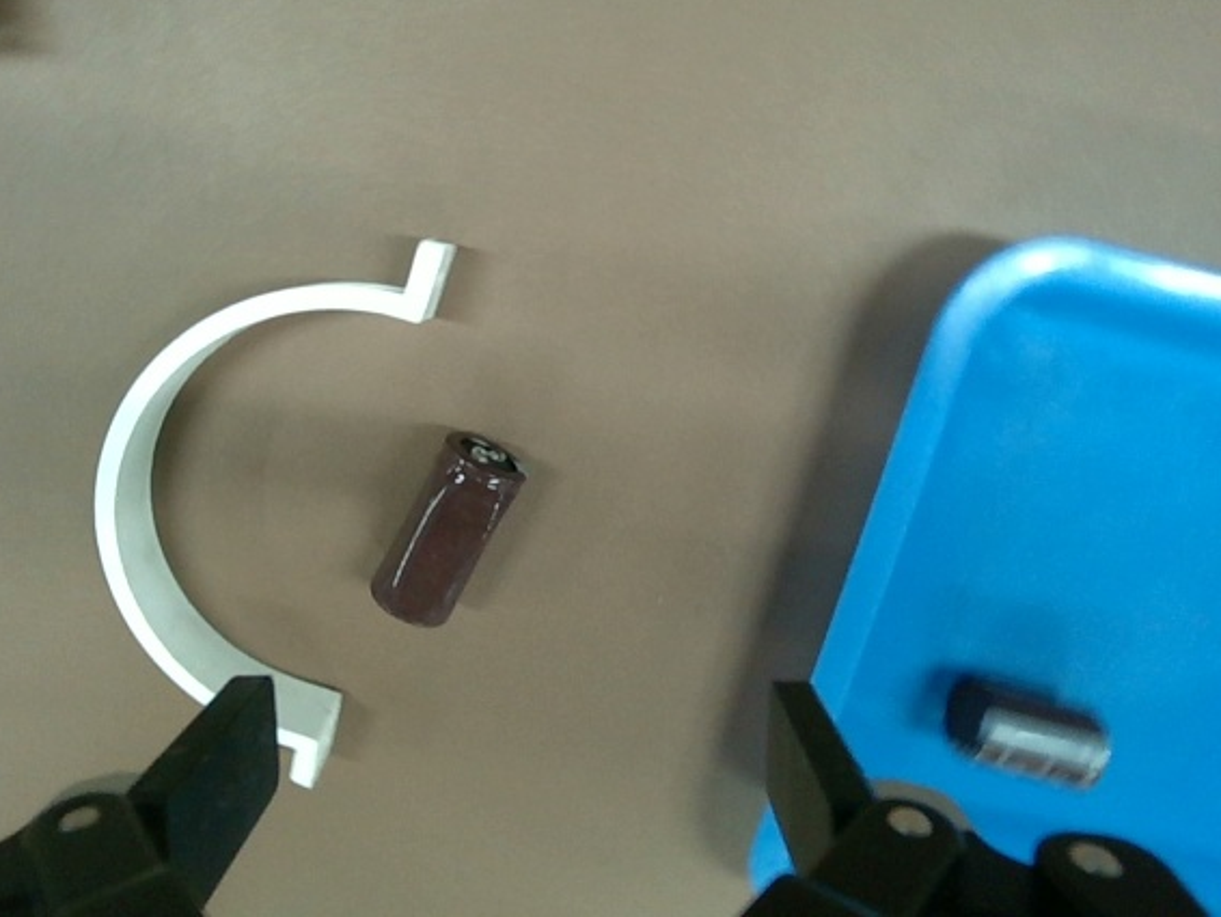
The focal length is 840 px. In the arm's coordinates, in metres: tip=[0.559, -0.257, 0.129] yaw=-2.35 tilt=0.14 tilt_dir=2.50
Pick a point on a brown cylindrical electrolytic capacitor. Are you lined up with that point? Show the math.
Brown cylindrical electrolytic capacitor: pixel (473, 484)
Where the gripper would land: (537, 498)
Error right in the image ≈ -0.020 m
Error up in the image ≈ 0.014 m
Image right, in the arm's axes = (cos(yaw), sin(yaw)) = (cos(-2.35), sin(-2.35)) = (-0.703, -0.711)
Image up, in the arm's axes = (-sin(yaw), cos(yaw)) = (0.711, -0.703)
Move = error right × image right + error up × image up = -0.020 × (-0.703, -0.711) + 0.014 × (0.711, -0.703) = (0.024, 0.004) m
New position = tip + move = (0.559, -0.257) + (0.024, 0.004) = (0.583, -0.253) m
Length of the move = √(0.024² + 0.004²) = 0.024 m
Lined up (within 0.02 m)? 0.024 ≥ 0.02, so no
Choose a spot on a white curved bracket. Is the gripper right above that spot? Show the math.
White curved bracket: pixel (195, 657)
Where the gripper would land: (537, 498)
Error right in the image ≈ -0.122 m
Error up in the image ≈ -0.050 m
Image right, in the arm's axes = (cos(yaw), sin(yaw)) = (cos(-2.35), sin(-2.35)) = (-0.703, -0.711)
Image up, in the arm's axes = (-sin(yaw), cos(yaw)) = (0.711, -0.703)
Move = error right × image right + error up × image up = -0.122 × (-0.703, -0.711) + (-0.050) × (0.711, -0.703) = (0.050, 0.122) m
New position = tip + move = (0.559, -0.257) + (0.050, 0.122) = (0.609, -0.135) m
Length of the move = √(0.050² + 0.122²) = 0.132 m
Lined up (within 0.02 m)? 0.132 ≥ 0.02, so no
